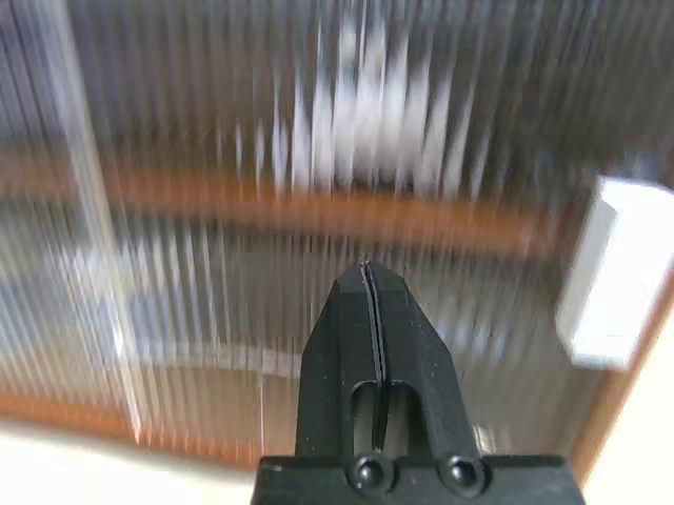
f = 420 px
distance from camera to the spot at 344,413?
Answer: The camera depth at the spot at 344,413 is 6.4 centimeters.
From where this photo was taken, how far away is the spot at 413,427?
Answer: From the lens, the spot at 413,427 is about 6.6 centimeters away.
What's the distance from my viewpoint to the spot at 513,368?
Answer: In this image, the depth of the spot at 513,368 is roughly 18.3 centimeters.
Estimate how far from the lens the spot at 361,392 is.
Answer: The z-distance from the camera to the spot at 361,392 is 6.7 centimeters.
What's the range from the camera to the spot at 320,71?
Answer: The spot at 320,71 sits 14.4 centimeters from the camera.
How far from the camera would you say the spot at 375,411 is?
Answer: The distance between the lens and the spot at 375,411 is 6.9 centimeters.
